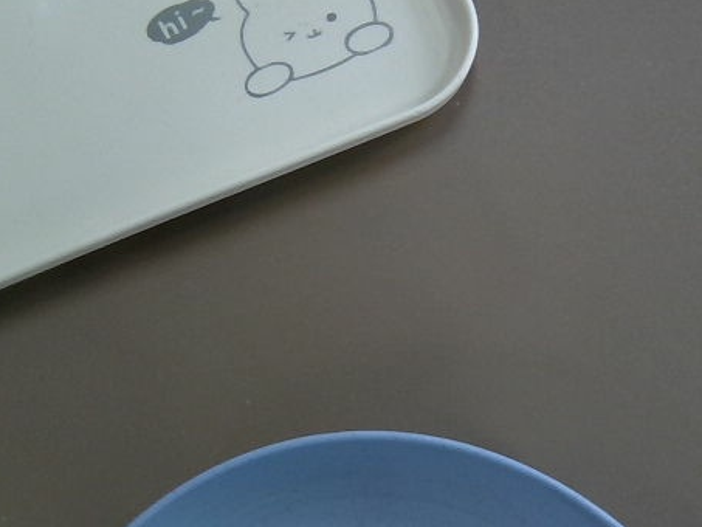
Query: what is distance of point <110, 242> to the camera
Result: 26.4 centimetres
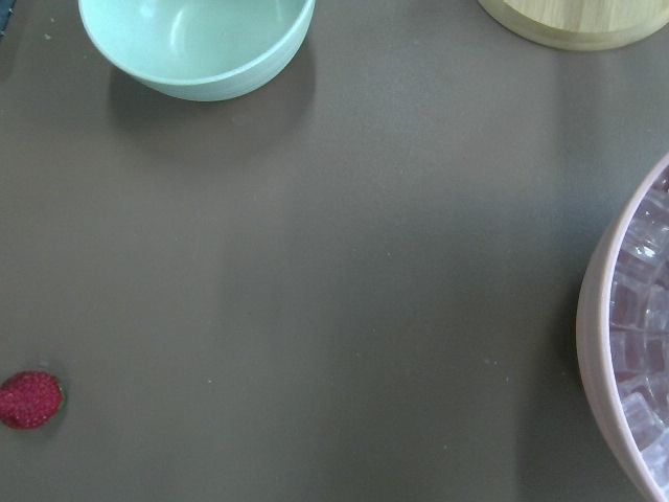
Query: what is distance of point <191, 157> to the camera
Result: 30.3 centimetres
